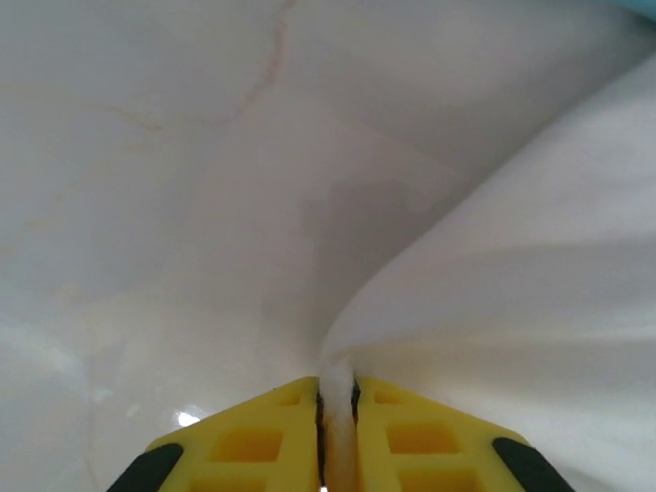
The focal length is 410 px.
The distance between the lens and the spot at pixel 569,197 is 10.7 centimetres.
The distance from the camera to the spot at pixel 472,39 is 10.6 centimetres.
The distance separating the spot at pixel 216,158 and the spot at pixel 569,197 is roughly 9.5 centimetres.
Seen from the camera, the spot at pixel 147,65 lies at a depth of 11.2 centimetres.
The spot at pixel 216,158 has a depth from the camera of 11.3 centimetres.
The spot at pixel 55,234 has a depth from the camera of 11.7 centimetres.
